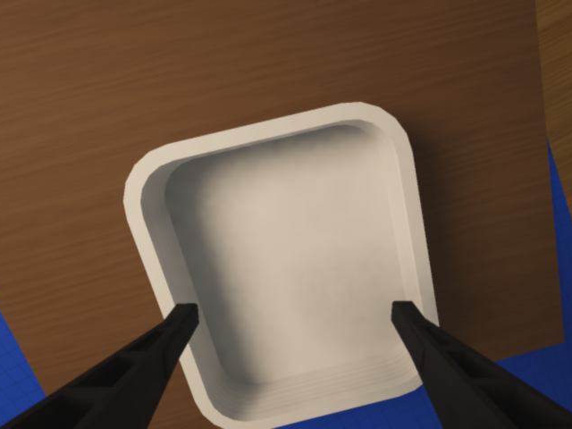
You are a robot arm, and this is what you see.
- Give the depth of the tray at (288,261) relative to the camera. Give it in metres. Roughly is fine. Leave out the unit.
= 0.18
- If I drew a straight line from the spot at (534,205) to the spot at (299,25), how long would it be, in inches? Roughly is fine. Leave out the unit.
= 7
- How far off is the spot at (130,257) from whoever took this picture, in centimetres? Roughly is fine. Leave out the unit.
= 19
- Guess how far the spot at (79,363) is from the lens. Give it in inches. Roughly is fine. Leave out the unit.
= 8
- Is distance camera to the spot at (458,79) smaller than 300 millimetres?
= yes
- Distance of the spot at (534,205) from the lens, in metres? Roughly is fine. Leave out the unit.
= 0.18
